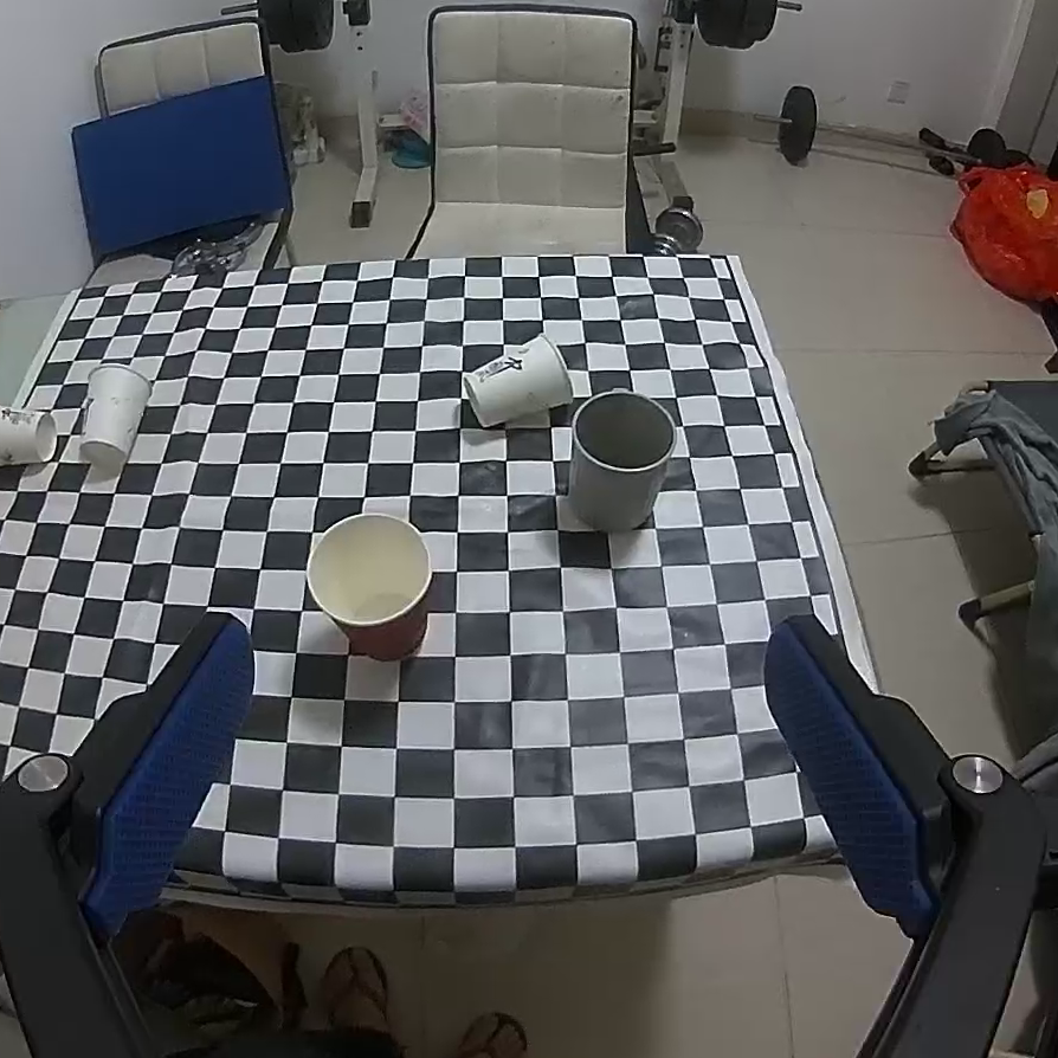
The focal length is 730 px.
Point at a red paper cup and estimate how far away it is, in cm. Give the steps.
Position in the image: (374, 587)
Edges: (308, 580), (428, 592)
Size in pixels = sqrt((428 - 308)**2 + (592 - 580)**2) = 121 px
Actual size ~ 8.7 cm
Distance = focal length * actual size / size in pixels = 730 * 8.7 / 121 = 52.5 cm
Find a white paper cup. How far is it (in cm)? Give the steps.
Position in the image: (515, 379)
Edges: (472, 409), (563, 363)
Size in pixels = sqrt((563 - 472)**2 + (409 - 363)**2) = 102 px
Actual size ~ 9.7 cm
Distance = focal length * actual size / size in pixels = 730 * 9.7 / 102 = 69.4 cm
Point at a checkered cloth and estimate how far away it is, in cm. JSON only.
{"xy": [513, 686], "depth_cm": 56.0}
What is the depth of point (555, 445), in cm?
71.7
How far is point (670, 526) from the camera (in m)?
0.657
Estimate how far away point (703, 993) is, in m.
0.899
